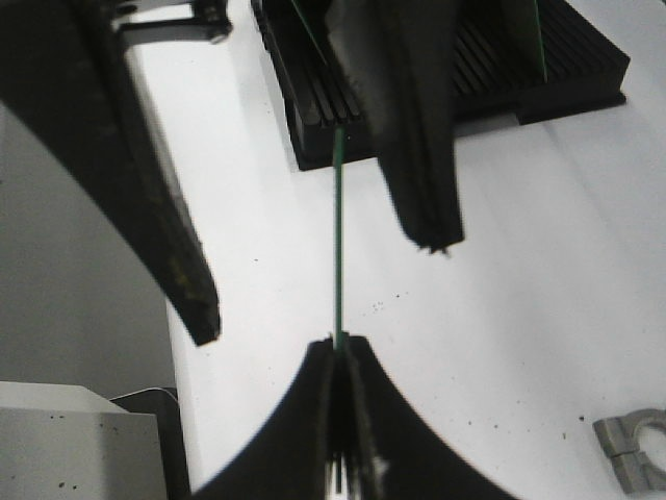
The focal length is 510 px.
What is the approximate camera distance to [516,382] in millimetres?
300

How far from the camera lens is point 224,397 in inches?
11.56

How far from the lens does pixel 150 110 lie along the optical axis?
0.338 ft

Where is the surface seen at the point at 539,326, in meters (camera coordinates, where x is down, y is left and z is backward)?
(0.055, -0.130, -0.318)

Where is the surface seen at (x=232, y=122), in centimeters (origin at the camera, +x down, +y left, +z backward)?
(-9.2, 7.7, -40.8)

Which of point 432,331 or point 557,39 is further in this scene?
point 557,39

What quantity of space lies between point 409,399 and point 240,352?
103mm

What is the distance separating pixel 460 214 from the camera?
0.392 ft

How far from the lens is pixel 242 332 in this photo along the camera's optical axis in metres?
0.314

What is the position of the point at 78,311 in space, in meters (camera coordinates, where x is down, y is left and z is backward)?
(0.151, 0.514, -1.057)

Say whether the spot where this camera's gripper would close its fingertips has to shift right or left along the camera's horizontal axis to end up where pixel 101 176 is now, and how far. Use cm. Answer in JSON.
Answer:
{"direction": "left", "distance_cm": 4.4}

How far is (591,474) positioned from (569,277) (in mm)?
119

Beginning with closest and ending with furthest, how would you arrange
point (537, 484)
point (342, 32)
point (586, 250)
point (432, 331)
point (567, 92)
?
point (342, 32) → point (537, 484) → point (432, 331) → point (586, 250) → point (567, 92)

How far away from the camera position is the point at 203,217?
0.359m

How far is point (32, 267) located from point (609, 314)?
1.130 meters

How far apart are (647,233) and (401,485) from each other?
36.0 centimetres

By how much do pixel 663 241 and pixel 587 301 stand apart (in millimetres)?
78

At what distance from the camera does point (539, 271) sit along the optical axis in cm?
33.9

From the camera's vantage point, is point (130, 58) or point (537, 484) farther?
point (537, 484)

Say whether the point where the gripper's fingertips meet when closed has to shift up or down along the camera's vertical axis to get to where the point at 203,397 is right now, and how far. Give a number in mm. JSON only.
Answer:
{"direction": "down", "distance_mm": 59}

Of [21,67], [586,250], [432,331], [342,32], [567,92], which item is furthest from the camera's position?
[567,92]

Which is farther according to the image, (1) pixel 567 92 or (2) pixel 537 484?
(1) pixel 567 92

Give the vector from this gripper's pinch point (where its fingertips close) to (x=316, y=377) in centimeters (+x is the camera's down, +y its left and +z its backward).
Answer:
(-0.7, 0.5, 2.3)

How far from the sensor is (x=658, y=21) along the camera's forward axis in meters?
0.477

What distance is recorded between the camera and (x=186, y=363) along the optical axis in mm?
304

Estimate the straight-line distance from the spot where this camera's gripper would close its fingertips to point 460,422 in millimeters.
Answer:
198

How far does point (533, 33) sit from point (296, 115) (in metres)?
0.175
